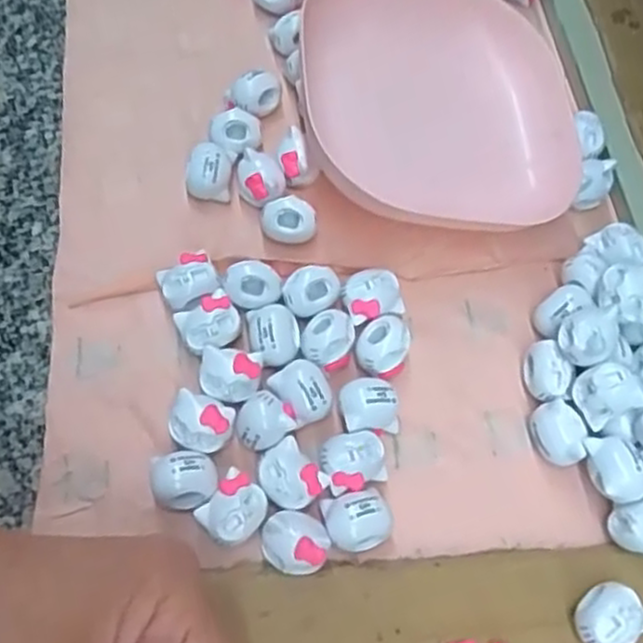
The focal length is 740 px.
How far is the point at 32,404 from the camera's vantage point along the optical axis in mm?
308

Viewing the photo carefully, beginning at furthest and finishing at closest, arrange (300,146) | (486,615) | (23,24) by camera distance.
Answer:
(23,24), (300,146), (486,615)

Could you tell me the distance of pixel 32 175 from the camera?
346 millimetres

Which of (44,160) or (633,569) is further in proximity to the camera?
(44,160)

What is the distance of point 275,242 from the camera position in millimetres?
343

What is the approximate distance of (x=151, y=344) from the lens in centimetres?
32.0

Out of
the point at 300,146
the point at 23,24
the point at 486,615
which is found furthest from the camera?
the point at 23,24

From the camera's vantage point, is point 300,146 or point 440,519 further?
point 300,146

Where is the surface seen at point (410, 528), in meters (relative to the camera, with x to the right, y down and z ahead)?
(0.035, 0.083, 0.306)

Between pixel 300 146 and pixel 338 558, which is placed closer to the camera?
pixel 338 558

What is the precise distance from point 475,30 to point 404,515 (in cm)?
23.6

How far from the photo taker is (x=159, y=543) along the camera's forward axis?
24.6 cm

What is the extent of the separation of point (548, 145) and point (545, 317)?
9.1cm

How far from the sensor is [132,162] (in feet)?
1.162

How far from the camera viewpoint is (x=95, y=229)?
0.338 m

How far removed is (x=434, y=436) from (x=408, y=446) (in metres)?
0.012

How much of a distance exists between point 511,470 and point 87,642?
181 mm

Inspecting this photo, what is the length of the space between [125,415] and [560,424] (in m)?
0.178

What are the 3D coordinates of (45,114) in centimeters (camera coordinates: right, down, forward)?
(-13.8, -10.3, 35.8)

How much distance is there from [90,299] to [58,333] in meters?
0.021

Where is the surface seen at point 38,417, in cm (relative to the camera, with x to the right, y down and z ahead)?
(-11.9, 4.0, 30.6)

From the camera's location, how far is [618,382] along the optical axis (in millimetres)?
302

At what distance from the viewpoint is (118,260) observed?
0.333 metres
